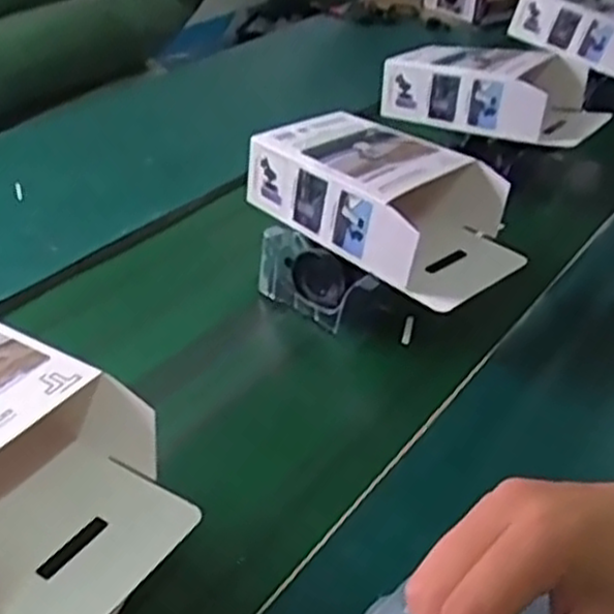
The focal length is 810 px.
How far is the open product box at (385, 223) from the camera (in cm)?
80.2
